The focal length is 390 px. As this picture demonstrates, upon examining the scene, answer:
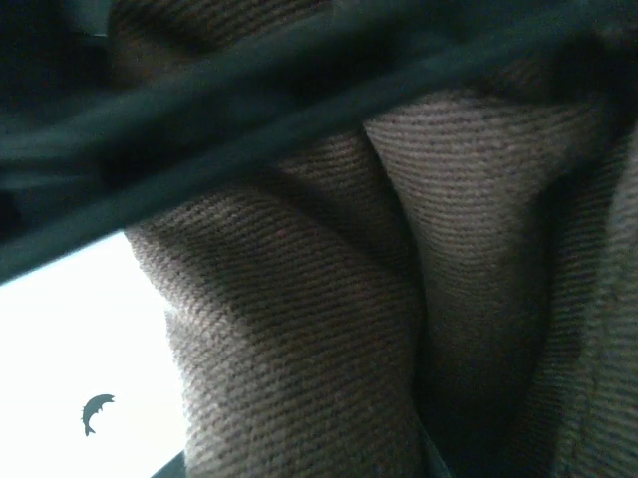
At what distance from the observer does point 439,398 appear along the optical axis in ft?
0.261

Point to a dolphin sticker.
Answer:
(90, 408)

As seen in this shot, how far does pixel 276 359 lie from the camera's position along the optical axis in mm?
56

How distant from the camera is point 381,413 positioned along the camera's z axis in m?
0.060

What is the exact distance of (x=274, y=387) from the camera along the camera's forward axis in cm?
5.5

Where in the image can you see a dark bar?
[249,110]

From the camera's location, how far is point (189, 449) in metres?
0.056

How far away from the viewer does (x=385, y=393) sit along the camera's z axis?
0.203 feet
